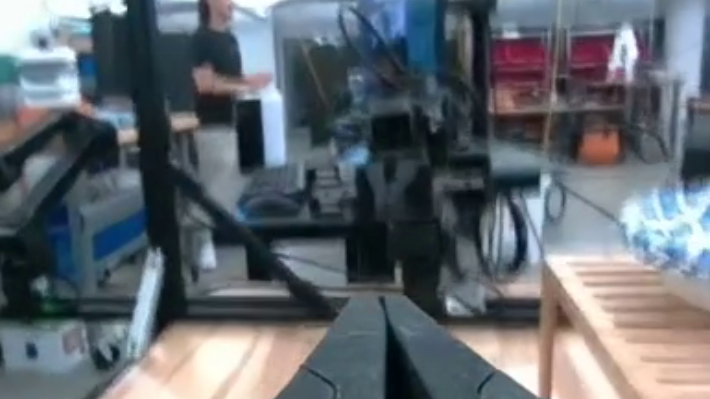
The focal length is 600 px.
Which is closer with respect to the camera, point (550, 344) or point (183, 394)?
point (550, 344)

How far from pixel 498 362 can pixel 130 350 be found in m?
0.505

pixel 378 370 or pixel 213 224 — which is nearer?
pixel 378 370

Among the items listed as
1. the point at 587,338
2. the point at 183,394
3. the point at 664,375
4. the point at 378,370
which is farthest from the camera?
the point at 183,394

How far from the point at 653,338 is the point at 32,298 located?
944 mm

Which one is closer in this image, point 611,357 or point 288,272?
point 611,357

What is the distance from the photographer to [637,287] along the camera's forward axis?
470mm

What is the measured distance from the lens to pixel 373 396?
6.8 cm

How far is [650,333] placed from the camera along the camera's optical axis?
384mm

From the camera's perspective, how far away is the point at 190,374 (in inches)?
29.76

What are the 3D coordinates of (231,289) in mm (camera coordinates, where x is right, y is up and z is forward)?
(-212, -154, 1013)

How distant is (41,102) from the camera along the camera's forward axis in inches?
112.62

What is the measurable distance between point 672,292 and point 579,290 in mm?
63

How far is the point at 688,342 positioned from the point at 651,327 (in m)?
0.026

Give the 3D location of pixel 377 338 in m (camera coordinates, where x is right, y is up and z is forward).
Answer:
(0.003, -0.020, 0.085)

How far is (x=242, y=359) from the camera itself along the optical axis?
2.601 ft

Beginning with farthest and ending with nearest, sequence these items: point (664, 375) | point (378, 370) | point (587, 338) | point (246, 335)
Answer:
1. point (246, 335)
2. point (587, 338)
3. point (664, 375)
4. point (378, 370)

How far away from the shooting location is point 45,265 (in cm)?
100.5

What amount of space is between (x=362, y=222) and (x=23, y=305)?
69.3 centimetres

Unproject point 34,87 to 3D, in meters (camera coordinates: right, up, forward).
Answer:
(-1.564, 0.543, 2.842)

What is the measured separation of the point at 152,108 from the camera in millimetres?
818

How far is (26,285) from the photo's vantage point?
965mm

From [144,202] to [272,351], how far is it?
0.285 meters
